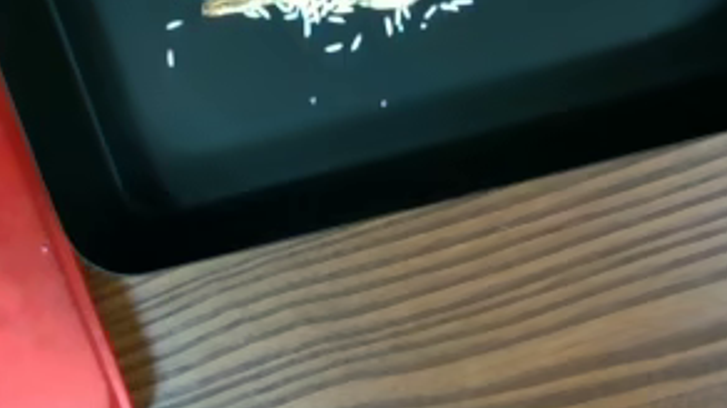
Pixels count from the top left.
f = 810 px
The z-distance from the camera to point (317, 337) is 33.9 centimetres.
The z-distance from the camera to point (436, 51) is 29.4 centimetres.
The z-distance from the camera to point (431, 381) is 34.4 centimetres.
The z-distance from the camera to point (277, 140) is 30.8 centimetres.
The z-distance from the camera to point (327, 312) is 33.5 centimetres.
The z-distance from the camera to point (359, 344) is 33.9 centimetres.
